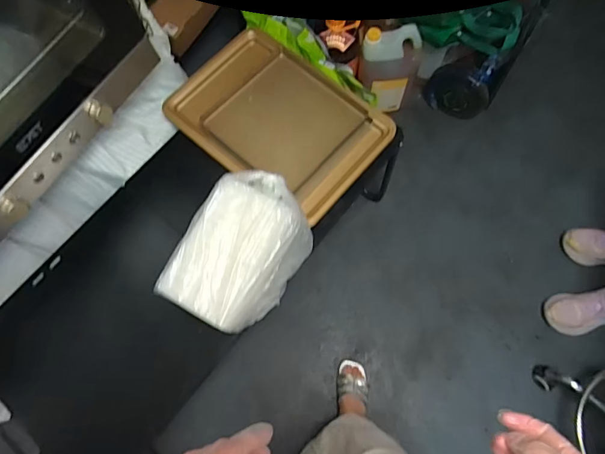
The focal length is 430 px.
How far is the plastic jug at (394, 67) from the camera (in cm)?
149.4
